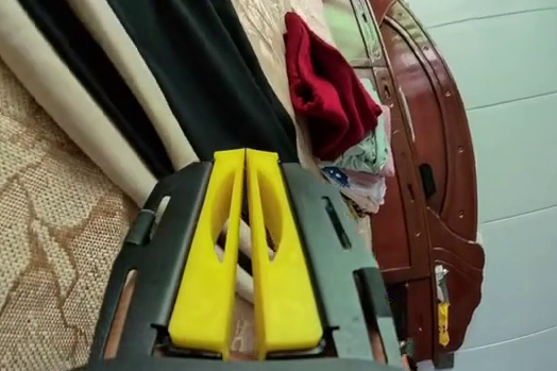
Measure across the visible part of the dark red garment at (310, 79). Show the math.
True size ~ 32.4 cm
Edges: (285, 43), (356, 144)
Apparent size = sqrt((356 - 285)**2 + (144 - 43)**2) = 123 px
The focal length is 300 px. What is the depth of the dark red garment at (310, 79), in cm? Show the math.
Distance from the camera = focal length * true size / apparent size = 300 * 32.4 / 123 = 79.0 cm
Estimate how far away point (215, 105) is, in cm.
27.7
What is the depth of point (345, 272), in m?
0.074
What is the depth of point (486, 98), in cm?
132.2
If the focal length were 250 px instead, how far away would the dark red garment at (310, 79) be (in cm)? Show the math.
Distance from the camera = focal length * true size / apparent size = 250 * 32.4 / 123 = 65.9 cm
